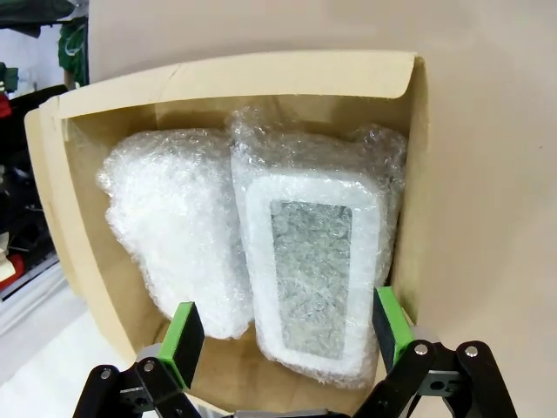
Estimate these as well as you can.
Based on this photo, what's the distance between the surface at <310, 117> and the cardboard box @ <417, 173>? 89 millimeters.
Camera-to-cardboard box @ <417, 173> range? 111 millimeters.
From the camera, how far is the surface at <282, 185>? 144 millimeters.
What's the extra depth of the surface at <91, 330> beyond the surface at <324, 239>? 1007 millimeters.
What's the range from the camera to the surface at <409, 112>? 160 millimeters.
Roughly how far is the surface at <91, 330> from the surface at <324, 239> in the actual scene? 1412 millimeters.
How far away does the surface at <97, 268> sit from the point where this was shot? 189 millimeters.
